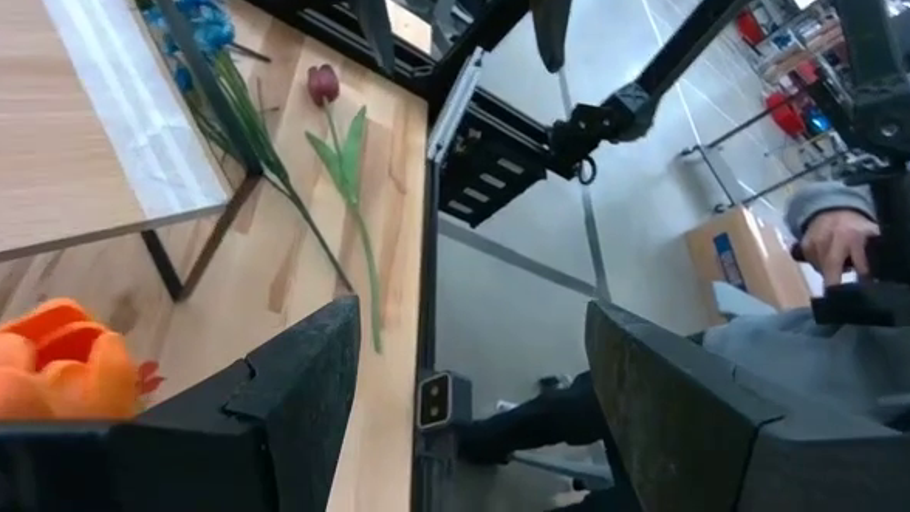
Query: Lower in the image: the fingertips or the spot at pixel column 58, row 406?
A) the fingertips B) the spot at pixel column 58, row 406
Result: B
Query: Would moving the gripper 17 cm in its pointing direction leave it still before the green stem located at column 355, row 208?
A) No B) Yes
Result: B
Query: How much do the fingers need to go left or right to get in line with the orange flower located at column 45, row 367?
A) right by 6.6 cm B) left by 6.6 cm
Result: B
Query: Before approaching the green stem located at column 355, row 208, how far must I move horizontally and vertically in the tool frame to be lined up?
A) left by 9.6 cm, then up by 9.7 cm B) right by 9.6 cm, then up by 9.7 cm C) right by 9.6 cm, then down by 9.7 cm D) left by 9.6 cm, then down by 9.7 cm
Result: D
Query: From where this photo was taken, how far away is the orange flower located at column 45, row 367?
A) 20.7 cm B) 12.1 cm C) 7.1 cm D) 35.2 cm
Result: C
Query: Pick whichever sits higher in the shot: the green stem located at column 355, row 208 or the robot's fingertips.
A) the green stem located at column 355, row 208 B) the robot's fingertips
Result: A
